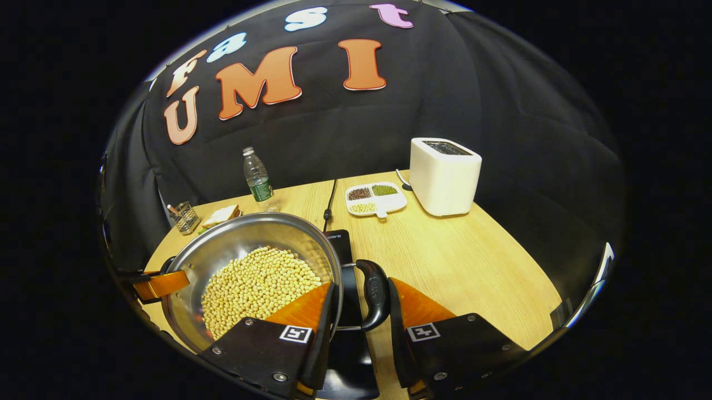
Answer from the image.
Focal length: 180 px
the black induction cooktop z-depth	12 inches
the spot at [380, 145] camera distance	25 inches
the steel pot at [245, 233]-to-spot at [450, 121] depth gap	14 inches
